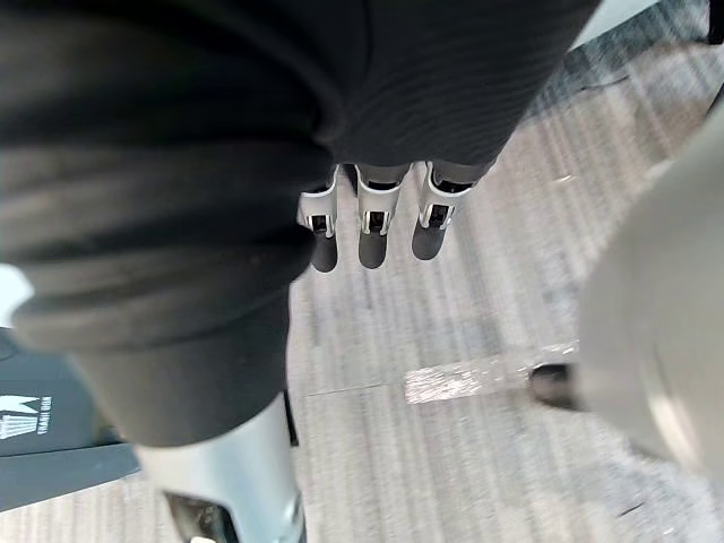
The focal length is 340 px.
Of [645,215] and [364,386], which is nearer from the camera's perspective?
[645,215]

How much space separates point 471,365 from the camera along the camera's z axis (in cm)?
56.2

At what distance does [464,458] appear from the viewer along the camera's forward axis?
0.54 m

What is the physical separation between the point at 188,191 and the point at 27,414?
2.595 feet

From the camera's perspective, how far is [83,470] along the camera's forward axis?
2.176 ft

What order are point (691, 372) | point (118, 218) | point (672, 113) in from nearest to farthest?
point (118, 218)
point (691, 372)
point (672, 113)

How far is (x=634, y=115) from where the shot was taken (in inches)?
21.11

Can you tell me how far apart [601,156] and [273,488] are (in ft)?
2.21

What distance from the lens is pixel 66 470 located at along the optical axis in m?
0.63

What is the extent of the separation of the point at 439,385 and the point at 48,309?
1.916ft

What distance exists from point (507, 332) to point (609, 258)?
0.44m

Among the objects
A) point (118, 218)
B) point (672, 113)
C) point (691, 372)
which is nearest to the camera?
point (118, 218)

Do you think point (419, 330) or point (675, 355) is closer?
point (675, 355)

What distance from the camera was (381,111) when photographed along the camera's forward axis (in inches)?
2.48

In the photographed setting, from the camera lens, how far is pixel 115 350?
1.95 inches

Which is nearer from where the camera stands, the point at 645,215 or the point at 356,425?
the point at 645,215

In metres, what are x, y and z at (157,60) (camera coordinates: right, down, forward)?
(-0.021, -0.025, 0.038)

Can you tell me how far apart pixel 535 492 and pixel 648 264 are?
1.669 ft

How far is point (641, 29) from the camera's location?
558 mm

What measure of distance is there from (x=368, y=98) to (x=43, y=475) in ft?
2.78

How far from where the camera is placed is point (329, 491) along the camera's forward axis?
2.029 feet

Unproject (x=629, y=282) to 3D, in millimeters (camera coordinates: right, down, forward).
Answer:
(106, -2, 132)

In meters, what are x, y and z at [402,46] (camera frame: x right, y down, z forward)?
(0.008, -0.036, 0.052)
